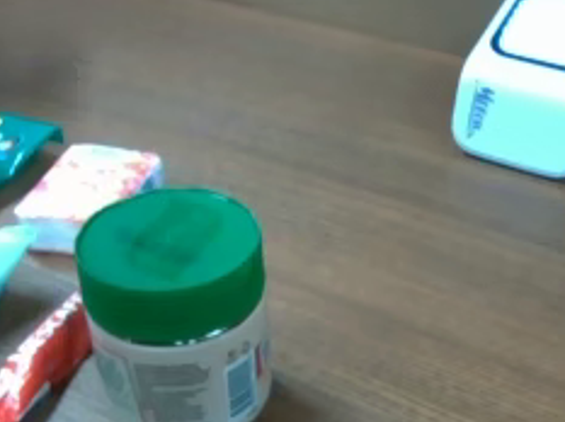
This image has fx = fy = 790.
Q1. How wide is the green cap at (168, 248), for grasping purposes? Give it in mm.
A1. 61 mm

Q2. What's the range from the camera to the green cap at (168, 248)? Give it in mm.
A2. 274 mm

